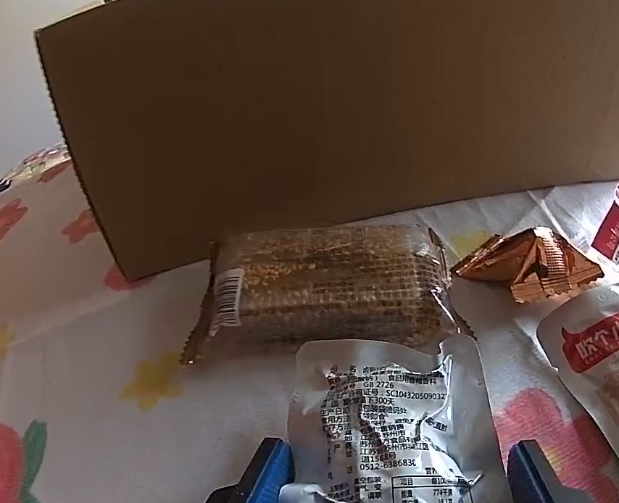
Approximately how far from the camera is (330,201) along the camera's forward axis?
0.198 metres

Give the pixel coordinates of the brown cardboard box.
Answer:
(362, 109)

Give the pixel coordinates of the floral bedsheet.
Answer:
(43, 391)

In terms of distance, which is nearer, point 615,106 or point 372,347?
point 372,347

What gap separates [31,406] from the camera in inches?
6.13

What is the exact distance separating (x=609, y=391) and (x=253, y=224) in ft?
0.512

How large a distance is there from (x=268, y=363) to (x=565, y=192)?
0.189m

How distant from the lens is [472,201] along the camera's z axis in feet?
0.730

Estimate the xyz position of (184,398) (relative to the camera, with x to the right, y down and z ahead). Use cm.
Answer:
(-4.7, 5.1, 15.1)

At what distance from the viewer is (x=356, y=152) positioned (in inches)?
7.23

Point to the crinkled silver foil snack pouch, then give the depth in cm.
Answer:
[398,471], 9.8 cm

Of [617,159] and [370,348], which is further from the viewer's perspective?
[617,159]

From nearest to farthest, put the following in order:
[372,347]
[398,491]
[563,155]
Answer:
[398,491], [372,347], [563,155]

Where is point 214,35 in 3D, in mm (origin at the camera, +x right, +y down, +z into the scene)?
(-35, -74, 138)

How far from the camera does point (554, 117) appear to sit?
19.2cm

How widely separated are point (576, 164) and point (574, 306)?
0.118m

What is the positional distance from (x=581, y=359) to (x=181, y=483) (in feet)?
0.468

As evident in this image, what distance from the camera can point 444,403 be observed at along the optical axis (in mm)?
112

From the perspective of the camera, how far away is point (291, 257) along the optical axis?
0.559 ft

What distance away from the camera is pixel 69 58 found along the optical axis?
0.418ft
